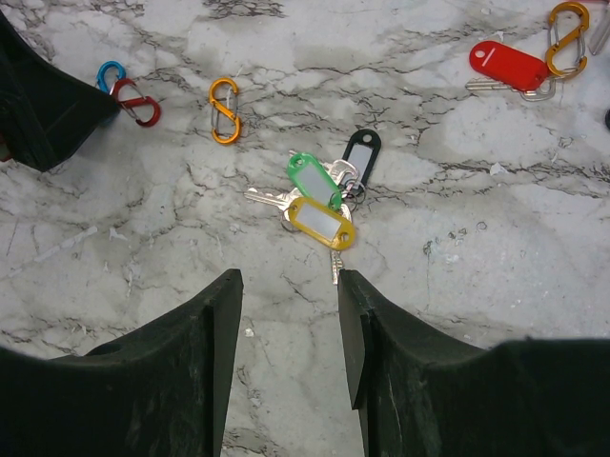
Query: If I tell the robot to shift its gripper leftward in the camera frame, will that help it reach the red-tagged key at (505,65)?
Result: no
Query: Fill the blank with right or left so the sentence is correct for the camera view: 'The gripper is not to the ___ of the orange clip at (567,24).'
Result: right
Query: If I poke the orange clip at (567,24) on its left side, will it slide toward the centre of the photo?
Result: no
